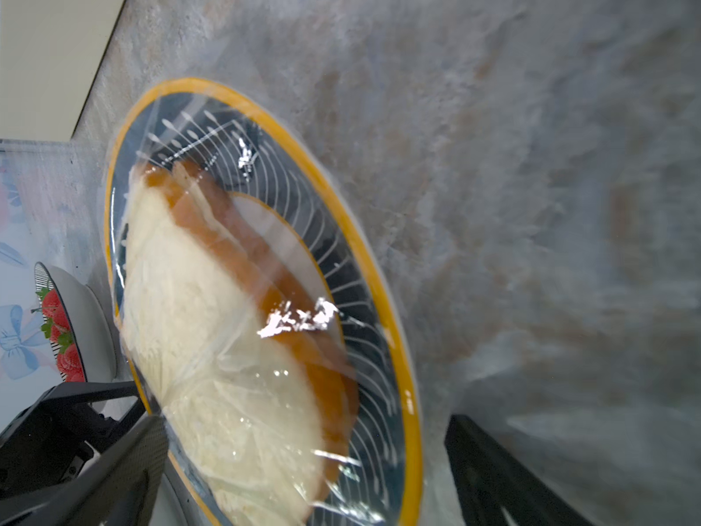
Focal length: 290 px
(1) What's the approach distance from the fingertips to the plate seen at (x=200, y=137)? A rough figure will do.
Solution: Still 7 centimetres.
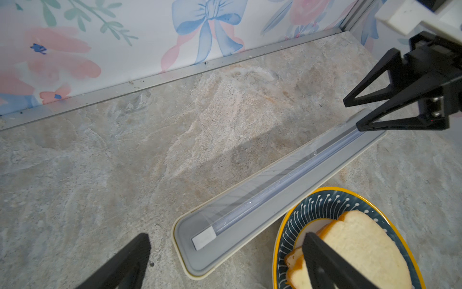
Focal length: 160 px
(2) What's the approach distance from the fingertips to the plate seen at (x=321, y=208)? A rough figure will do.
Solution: Still 11 centimetres.
